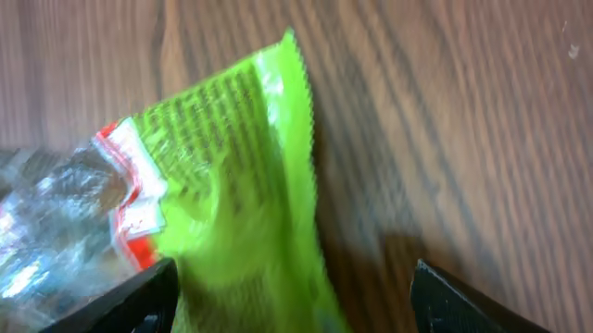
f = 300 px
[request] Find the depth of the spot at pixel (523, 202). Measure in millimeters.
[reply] About 120 mm.
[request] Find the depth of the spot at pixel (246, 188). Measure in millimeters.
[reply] About 102 mm.
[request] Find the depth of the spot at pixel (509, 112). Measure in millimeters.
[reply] About 123 mm.
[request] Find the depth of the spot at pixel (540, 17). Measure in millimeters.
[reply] About 125 mm.
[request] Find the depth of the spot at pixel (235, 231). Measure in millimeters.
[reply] About 100 mm.
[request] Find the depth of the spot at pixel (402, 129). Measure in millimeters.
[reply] About 127 mm.
